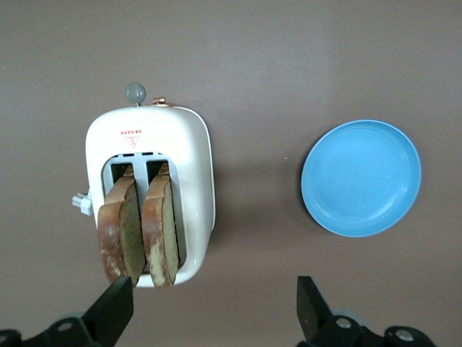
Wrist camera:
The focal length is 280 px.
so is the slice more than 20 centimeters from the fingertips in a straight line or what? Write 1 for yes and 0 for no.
0

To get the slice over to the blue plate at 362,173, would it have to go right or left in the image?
right

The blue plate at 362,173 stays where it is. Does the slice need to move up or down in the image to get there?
up

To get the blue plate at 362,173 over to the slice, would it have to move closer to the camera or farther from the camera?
closer

